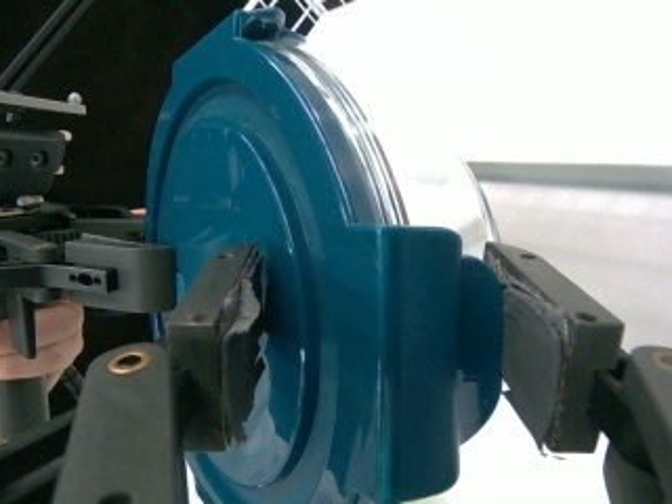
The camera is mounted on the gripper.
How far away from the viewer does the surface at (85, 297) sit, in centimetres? Approx. 16.3 cm
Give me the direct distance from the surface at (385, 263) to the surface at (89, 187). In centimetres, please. Approx. 120.0 cm
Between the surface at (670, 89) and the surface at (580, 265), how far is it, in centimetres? Approx. 15.9 cm
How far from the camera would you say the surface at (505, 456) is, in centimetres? Approx. 30.3 cm
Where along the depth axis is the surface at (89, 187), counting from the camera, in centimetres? Approx. 109.6 cm
